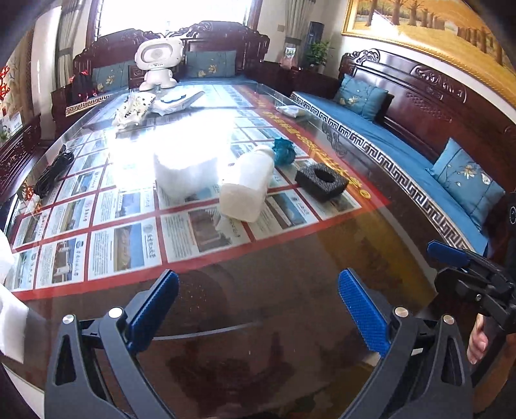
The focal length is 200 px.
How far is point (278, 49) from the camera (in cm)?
170.2
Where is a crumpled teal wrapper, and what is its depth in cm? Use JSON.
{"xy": [284, 151], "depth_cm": 33.3}
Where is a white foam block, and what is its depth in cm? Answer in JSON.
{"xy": [184, 171], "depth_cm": 22.9}
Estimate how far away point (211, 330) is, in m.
0.15
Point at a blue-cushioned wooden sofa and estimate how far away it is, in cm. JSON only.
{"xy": [403, 142], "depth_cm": 110.6}
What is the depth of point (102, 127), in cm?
41.4
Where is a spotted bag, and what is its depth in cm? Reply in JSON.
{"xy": [134, 108], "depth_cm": 40.4}
